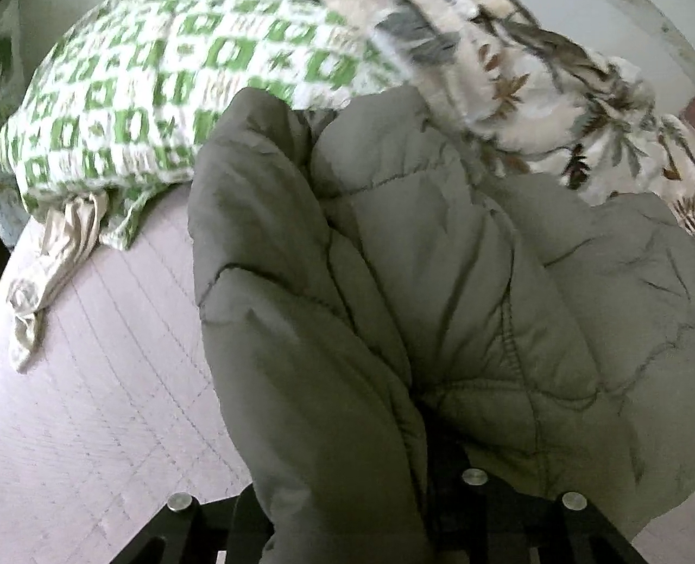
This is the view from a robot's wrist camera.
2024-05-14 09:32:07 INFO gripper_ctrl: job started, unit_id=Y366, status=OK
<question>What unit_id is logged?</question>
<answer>Y366</answer>
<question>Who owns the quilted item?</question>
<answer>Can't tell from the photo.</answer>
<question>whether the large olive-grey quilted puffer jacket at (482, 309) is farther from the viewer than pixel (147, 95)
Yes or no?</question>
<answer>no</answer>
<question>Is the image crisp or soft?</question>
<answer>The image looks somewhat soft, with limited fine detail.</answer>
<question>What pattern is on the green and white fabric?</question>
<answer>It has a checked pattern of green and white blocks.</answer>
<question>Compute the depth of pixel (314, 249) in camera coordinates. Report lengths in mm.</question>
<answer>121 mm</answer>
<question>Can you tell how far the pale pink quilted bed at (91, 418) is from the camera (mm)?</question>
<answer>217 mm</answer>
